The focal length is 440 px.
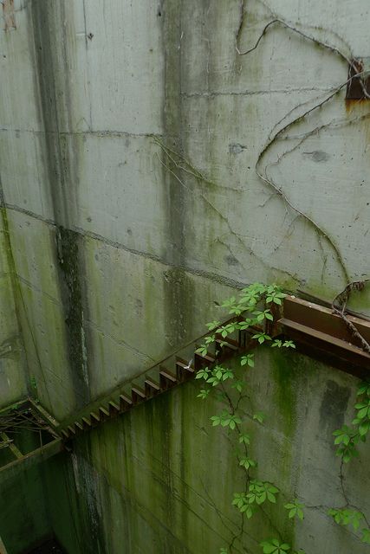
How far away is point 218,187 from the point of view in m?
3.29

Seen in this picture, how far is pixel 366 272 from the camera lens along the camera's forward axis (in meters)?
2.63

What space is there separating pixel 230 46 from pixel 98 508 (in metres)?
6.44

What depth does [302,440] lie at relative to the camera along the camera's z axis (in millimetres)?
3305

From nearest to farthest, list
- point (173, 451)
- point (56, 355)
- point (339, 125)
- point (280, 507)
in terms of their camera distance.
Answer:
point (339, 125) → point (280, 507) → point (173, 451) → point (56, 355)

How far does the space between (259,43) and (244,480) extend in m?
3.50

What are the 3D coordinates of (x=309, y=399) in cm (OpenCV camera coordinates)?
(91, 89, 317)

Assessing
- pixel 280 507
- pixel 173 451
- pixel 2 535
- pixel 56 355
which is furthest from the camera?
pixel 2 535

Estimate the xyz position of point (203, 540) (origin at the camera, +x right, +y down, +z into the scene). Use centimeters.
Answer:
(19, 279, 462)

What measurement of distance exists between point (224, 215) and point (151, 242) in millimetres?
967

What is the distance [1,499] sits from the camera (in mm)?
7531

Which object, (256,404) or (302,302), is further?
(256,404)

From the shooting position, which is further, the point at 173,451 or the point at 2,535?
the point at 2,535

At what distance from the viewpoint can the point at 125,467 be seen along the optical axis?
220 inches

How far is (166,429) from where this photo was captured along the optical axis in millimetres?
4609

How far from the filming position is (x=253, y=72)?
2842 millimetres

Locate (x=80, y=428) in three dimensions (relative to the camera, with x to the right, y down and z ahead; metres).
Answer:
(-1.47, 2.12, 6.12)

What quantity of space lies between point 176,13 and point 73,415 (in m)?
5.45

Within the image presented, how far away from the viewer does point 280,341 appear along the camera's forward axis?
3.01m

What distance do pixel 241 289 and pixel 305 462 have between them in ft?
4.64

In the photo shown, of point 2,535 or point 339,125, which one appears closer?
point 339,125

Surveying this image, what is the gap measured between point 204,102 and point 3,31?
352cm

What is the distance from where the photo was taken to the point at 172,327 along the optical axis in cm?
417
